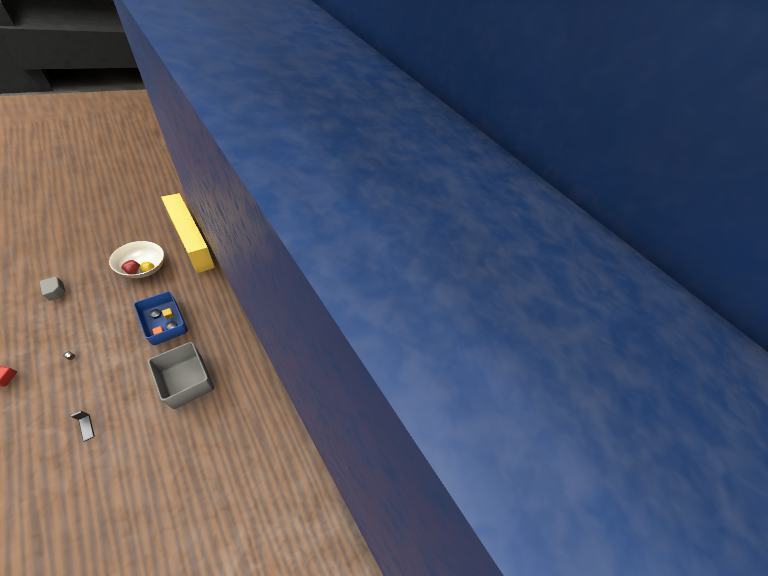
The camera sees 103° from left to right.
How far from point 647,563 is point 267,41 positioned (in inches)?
39.27

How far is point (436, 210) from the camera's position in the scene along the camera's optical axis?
450 millimetres

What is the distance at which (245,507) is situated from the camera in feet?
2.45

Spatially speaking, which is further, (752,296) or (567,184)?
(567,184)

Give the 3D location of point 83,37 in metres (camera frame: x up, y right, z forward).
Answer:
(2.179, -2.615, 2.649)

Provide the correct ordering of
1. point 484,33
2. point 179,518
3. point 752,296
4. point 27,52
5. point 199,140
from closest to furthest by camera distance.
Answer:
point 752,296 < point 199,140 < point 484,33 < point 179,518 < point 27,52

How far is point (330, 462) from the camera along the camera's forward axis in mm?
728

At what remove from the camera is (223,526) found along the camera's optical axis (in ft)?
2.36

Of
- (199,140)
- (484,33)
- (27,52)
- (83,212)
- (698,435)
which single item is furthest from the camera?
(27,52)

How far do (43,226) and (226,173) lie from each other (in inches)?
44.84

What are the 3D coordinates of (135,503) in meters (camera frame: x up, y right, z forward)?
(-0.502, -0.579, 0.709)

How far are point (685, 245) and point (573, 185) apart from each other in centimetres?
18.6

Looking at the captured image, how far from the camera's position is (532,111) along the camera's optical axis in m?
0.55

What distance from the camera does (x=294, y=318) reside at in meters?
0.45

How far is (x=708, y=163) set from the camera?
0.40m

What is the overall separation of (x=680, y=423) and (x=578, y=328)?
132 millimetres

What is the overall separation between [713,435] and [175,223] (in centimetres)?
136.1

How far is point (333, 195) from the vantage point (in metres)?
0.42

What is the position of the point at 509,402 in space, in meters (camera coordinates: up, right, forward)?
(-0.112, 0.122, 0.297)

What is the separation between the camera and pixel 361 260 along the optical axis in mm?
362

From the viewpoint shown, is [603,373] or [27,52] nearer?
[603,373]

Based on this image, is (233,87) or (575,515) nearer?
(575,515)

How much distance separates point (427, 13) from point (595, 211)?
53.6cm
